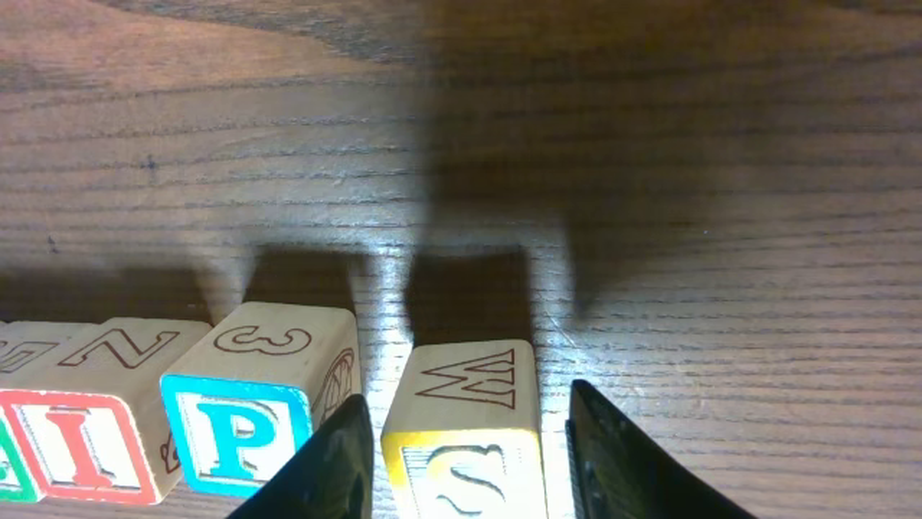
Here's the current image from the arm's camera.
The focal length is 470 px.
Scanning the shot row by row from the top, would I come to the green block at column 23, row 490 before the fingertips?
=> no
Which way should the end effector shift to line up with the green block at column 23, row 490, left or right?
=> left
